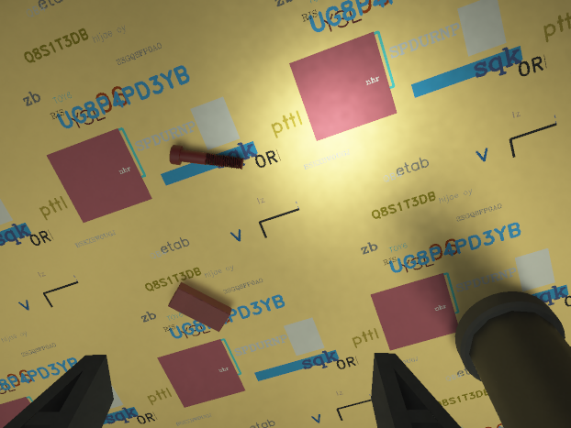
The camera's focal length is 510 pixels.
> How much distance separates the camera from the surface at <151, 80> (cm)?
~39.2 centimetres.
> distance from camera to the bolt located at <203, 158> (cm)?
~40.1 centimetres.
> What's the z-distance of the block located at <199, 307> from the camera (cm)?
~45.1 centimetres.
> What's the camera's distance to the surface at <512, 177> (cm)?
~41.1 centimetres.
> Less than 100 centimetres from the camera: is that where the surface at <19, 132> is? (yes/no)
Yes.
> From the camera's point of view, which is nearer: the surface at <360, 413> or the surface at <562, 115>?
The surface at <562, 115>.
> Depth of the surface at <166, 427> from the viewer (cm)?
~51.8 centimetres.
